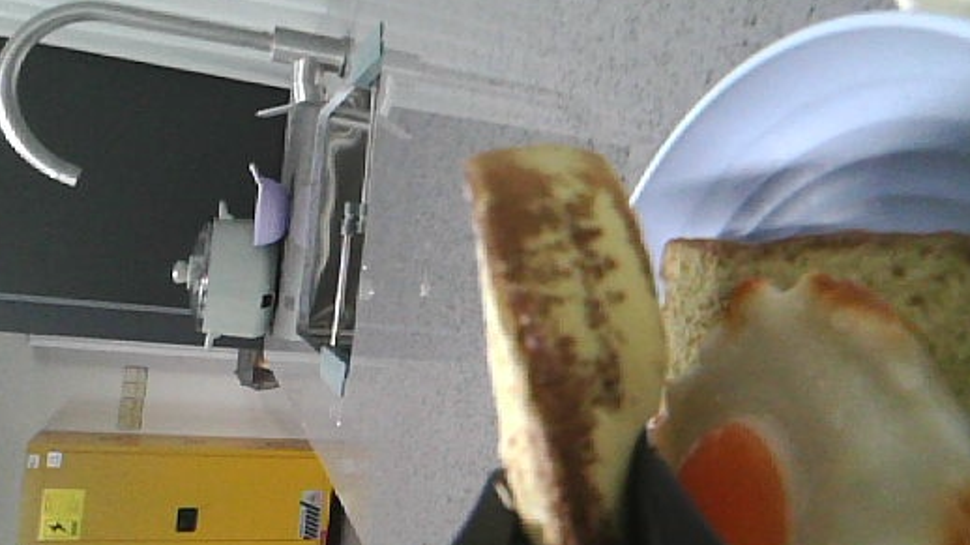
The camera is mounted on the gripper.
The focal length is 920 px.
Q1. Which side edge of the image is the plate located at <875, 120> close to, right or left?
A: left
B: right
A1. B: right

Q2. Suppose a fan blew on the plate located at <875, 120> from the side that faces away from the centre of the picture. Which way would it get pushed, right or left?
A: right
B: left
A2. B: left

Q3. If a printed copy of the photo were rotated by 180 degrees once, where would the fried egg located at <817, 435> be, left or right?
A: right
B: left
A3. B: left

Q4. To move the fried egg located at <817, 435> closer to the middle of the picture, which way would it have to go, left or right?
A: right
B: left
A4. B: left

